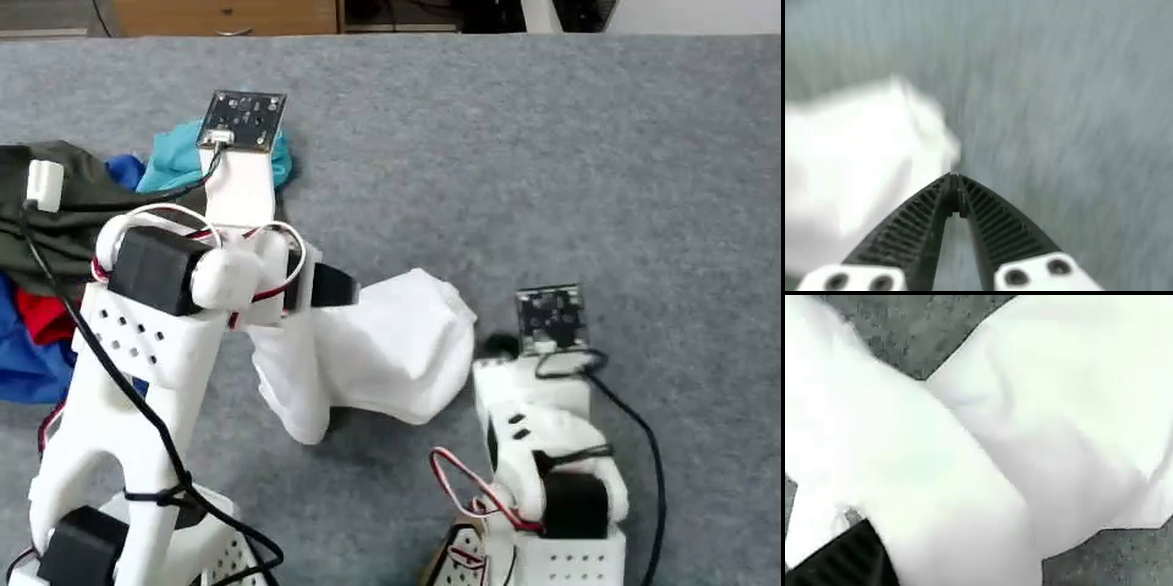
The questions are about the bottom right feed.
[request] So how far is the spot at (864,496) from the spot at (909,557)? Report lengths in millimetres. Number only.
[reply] 17
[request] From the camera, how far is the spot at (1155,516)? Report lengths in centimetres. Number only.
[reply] 25.0
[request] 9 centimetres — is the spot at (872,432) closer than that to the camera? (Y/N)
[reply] N
